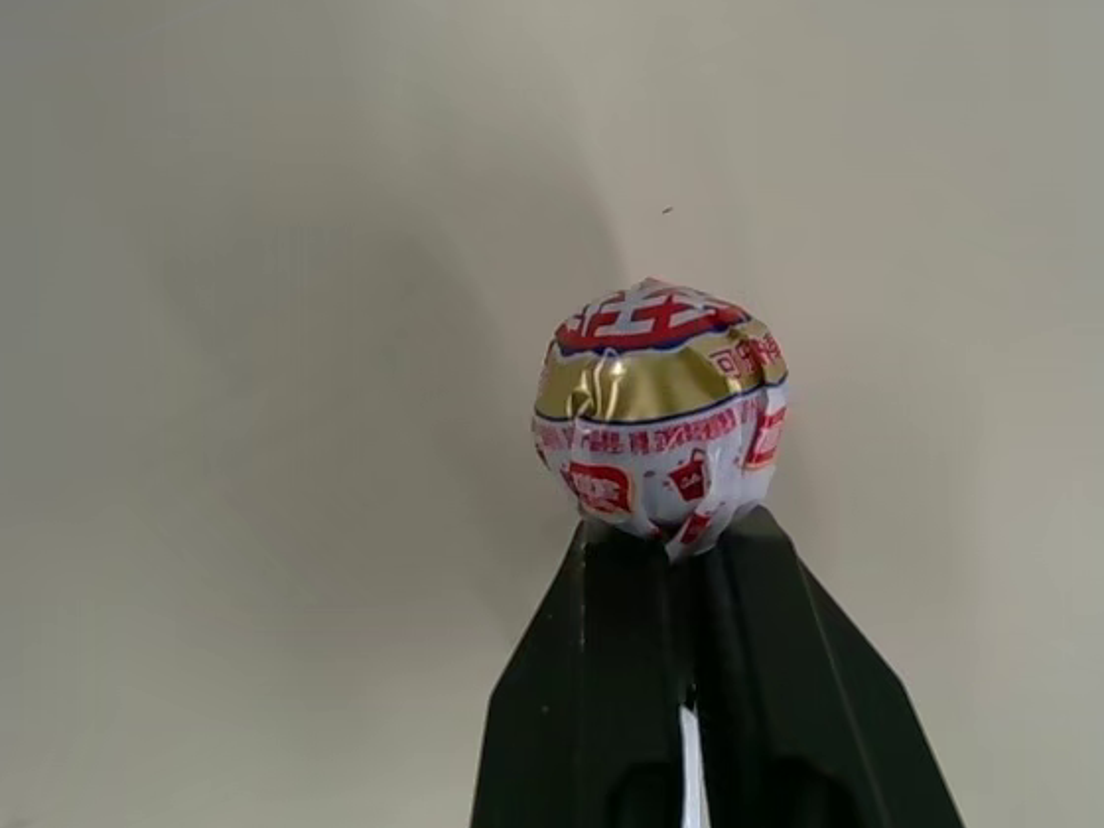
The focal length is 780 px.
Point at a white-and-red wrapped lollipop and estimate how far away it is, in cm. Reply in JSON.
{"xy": [659, 442], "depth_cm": 7.3}
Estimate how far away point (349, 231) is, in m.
0.095
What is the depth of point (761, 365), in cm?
7.8
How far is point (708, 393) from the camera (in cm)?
7.3
